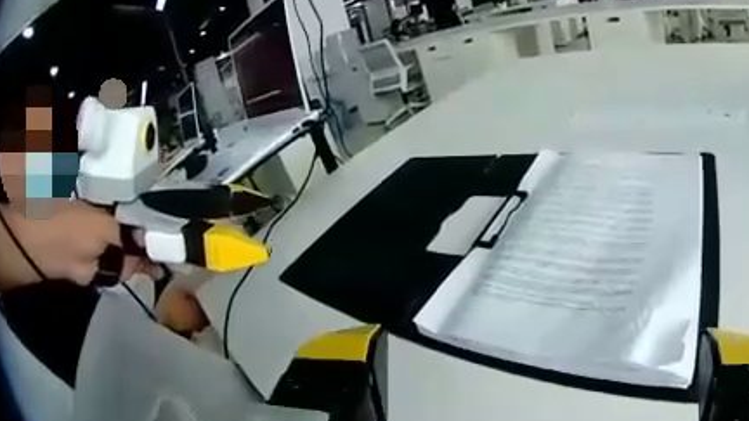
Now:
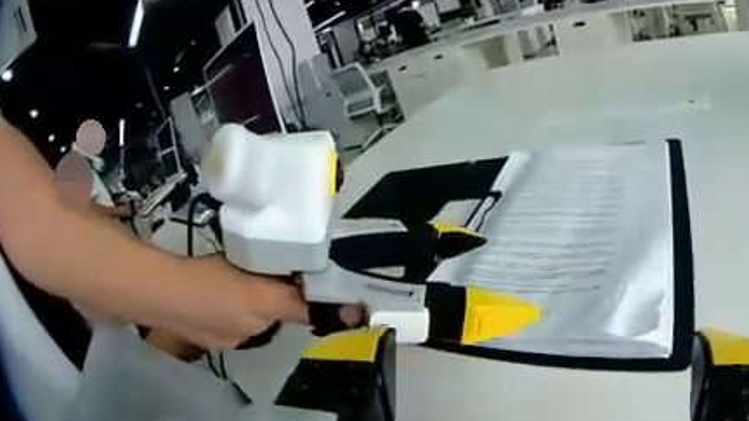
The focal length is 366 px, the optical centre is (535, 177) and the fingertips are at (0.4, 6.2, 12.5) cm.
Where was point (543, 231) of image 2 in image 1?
[569, 240]
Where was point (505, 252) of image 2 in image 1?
[528, 259]
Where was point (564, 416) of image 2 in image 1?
out of view
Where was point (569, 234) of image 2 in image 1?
[596, 247]
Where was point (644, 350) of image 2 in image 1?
[664, 379]
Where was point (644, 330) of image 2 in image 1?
[668, 361]
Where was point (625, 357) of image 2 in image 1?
[644, 384]
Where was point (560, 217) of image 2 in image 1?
[588, 227]
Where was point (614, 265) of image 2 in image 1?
[641, 287]
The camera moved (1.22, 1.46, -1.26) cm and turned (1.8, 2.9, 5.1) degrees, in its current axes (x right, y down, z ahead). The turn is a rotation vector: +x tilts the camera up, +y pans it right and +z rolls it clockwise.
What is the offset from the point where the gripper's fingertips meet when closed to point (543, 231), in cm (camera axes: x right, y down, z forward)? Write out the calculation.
Same point in image 1: (569, 240)
Lens distortion: small
Without the rotation = (569, 240) rotated by (-1.8, -2.9, -5.1) degrees = (557, 249)
Parallax in y = 249 - 231 = 18 px
Pixels from centre = 249 - 177 = 72 px
Depth = (focal length * move down - pixels from centre * move ahead) / parallax = (366 * 1.46 - 72 * (-1.26)) / 18 = (534.36 - (-90.72)) / 18 = 625.08 / 18 = 34.7 cm
Right of the camera = (x - centre x) * depth / focal length = (543 - 535) * 34.7 / 366 = 0.8 cm
Down from the camera = (y - centre y) * depth / focal length = (231 - 177) * 34.7 / 366 = 5.1 cm
Offset = (right, down, depth) - fingertips = (0.8, 5.1, 34.7) - (0.4, 6.2, 12.5) = (0.4, -1.1, 22.2) cm
Between the fingers? no
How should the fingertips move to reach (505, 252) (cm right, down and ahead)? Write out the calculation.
Same point in image 1: (528, 259)
Lens distortion: small
Without the rotation = (528, 259) rotated by (-1.8, -2.9, -5.1) degrees = (517, 272)
Parallax in y = 272 - 252 = 20 px
Pixels from centre = 272 - 177 = 95 px
Depth = (focal length * move down - pixels from centre * move ahead) / parallax = (366 * 1.46 - 95 * (-1.26)) / 20 = (534.36 - (-119.7)) / 20 = 654.06 / 20 = 32.7 cm
Right of the camera = (x - centre x) * depth / focal length = (505 - 535) * 32.7 / 366 = -2.7 cm
Down from the camera = (y - centre y) * depth / focal length = (252 - 177) * 32.7 / 366 = 6.7 cm
Offset = (right, down, depth) - fingertips = (-2.7, 6.7, 32.7) - (0.4, 6.2, 12.5) = (-3.1, 0.5, 20.2) cm
Between the fingers? no
